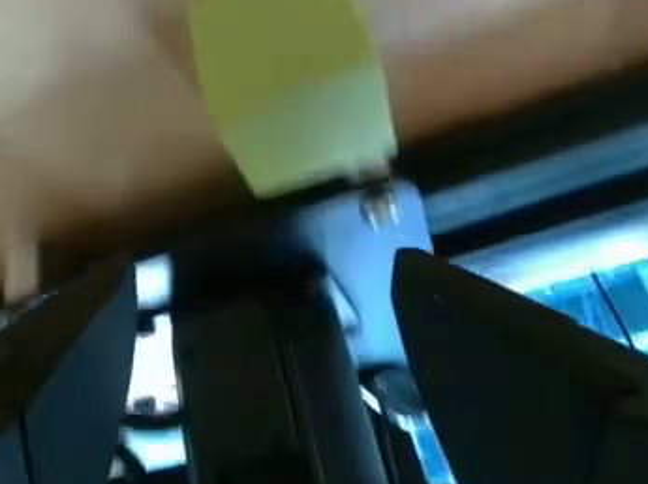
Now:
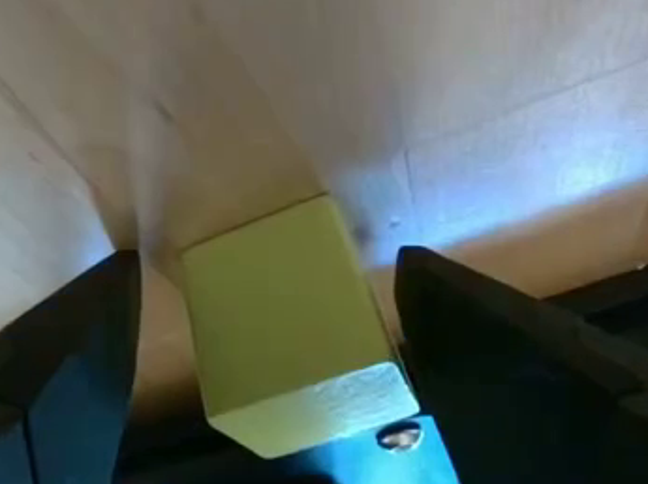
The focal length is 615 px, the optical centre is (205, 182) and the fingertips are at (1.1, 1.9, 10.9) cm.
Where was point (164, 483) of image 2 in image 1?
[171, 248]
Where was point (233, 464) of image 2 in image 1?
[228, 241]
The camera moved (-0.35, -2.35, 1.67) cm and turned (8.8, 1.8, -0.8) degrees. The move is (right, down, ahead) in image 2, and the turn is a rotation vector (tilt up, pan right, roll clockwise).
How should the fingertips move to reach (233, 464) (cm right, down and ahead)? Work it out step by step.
In image 1: (228, 241)
Lens distortion: small
Without the rotation = (228, 241) rotated by (-8.8, -1.8, 0.8) degrees = (207, 339)
Shift in y = 339 - 464 = -125 px
Pixels from centre = 339 - 182 = 157 px
Depth = (focal length · move down - pixels from centre · move ahead) / shift = (615 · (-2.35) - 157 · 1.67) / (-125) = (-1445.25 - 262.19) / (-125) = -1707.44 / (-125) = 13.7 cm
Right of the camera = (x - centre x) · depth / focal length = (233 - 205) · 13.7 / 615 = 0.6 cm
Down from the camera = (y - centre y) · depth / focal length = (464 - 182) · 13.7 / 615 = 6.3 cm
Offset = (right, down, depth) - fingertips = (0.6, 6.3, 13.7) - (1.1, 1.9, 10.9) = (-0.5, 4.4, 2.8) cm
Between the fingers? no
